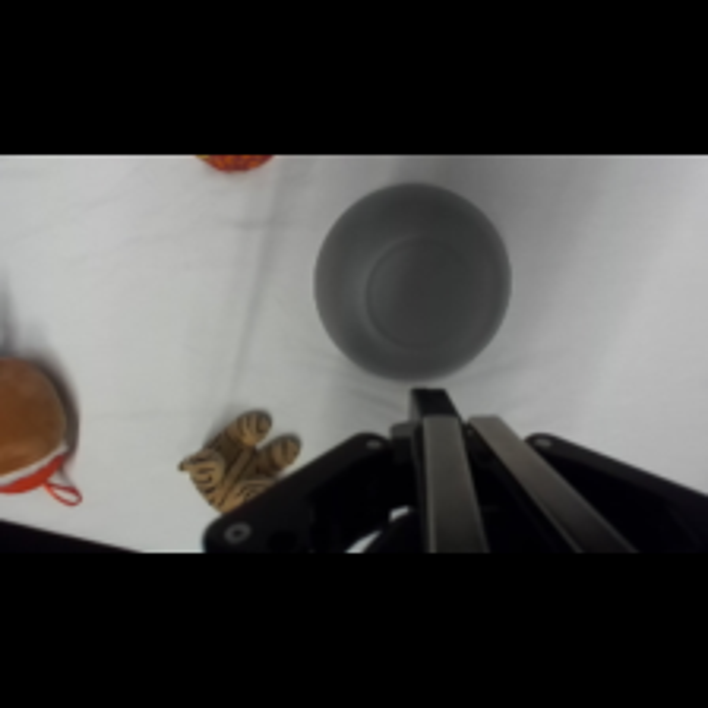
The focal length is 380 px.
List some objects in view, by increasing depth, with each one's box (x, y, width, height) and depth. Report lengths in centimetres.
gray bowl: [316, 183, 196, 196]; 28.6 cm
brown and red plush toy: [0, 357, 82, 149]; 33.1 cm
tiger striped plush toy: [180, 414, 120, 101]; 35.0 cm

